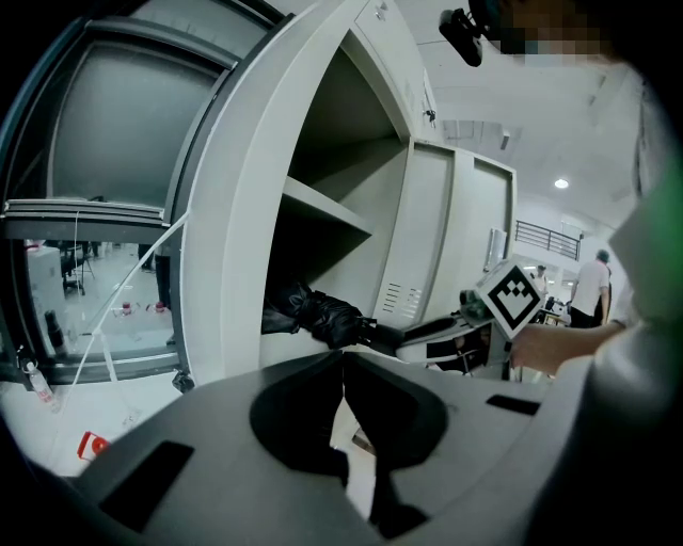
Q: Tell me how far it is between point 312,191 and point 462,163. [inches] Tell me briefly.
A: The Euclidean distance from point 312,191 to point 462,163 measures 12.5 inches.
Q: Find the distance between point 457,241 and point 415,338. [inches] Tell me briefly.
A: Point 457,241 and point 415,338 are 8.2 inches apart.
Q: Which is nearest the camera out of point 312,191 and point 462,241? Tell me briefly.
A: Point 312,191 and point 462,241 differ in depth, and the closer of them is point 312,191.
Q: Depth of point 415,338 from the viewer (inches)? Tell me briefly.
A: Point 415,338 has a depth from the camera of 7.6 inches.
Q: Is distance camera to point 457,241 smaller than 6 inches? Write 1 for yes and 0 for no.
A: 0
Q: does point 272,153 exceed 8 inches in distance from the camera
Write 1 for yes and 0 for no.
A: 0
